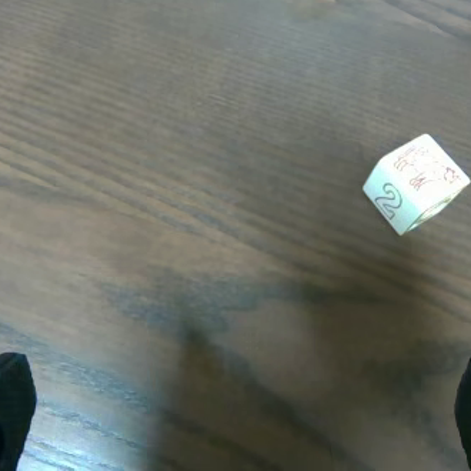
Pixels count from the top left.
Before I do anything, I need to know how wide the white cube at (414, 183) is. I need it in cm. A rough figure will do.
I'd estimate 4 cm.
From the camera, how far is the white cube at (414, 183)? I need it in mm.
Maybe 206 mm.
